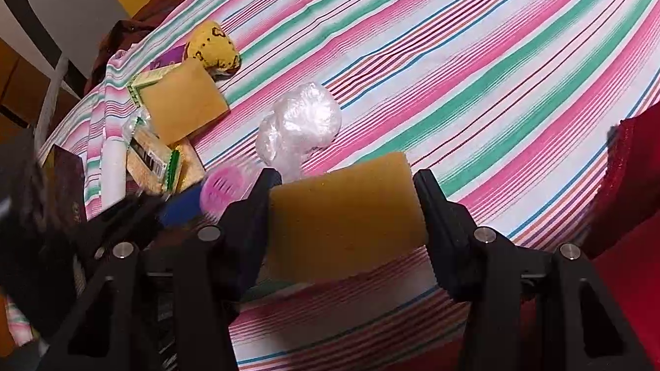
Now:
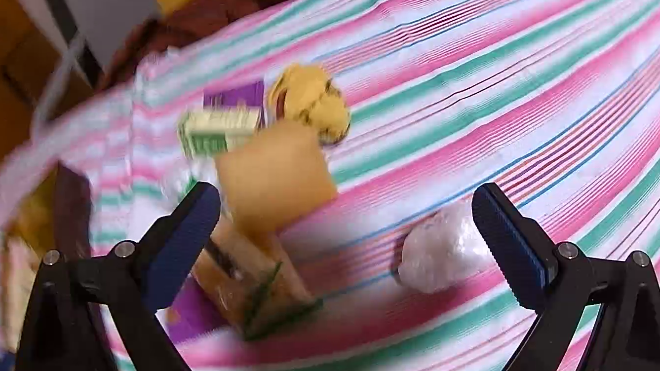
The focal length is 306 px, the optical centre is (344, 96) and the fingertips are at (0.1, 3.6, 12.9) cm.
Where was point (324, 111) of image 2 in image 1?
[211, 49]
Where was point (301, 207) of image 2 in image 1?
[200, 119]
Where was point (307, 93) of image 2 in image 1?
[199, 39]
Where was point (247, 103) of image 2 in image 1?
[175, 61]
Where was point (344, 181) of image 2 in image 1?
[235, 99]
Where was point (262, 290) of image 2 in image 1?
[169, 173]
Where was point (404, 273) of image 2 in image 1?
[259, 148]
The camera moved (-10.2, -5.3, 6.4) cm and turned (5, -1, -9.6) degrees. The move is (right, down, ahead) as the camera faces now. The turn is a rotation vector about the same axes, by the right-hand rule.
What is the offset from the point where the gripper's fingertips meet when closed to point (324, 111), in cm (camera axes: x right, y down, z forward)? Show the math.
Same point in image 1: (211, 49)
Lens distortion: too large to triangulate
Depth by eye ≈ 21.6 cm
Right of the camera = (x - centre x) · depth / focal length = (324 - 344) · 21.6 / 306 = -1.4 cm
Down from the camera = (y - centre y) · depth / focal length = (111 - 96) · 21.6 / 306 = 1.1 cm
Offset = (right, down, depth) - fingertips = (-1.4, 1.1, 21.6) - (0.1, 3.6, 12.9) = (-1.5, -2.5, 8.7) cm
Between the fingers? no
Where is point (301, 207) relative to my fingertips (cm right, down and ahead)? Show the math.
Same point in image 1: (200, 119)
Lens distortion: too large to triangulate
Depth by eye ≈ 19.2 cm
Right of the camera ≈ -2.9 cm
Down from the camera ≈ 7.4 cm
Offset = (right, down, depth) - fingertips = (-2.9, 7.4, 19.2) - (0.1, 3.6, 12.9) = (-3.0, 3.8, 6.3) cm
Between the fingers? no
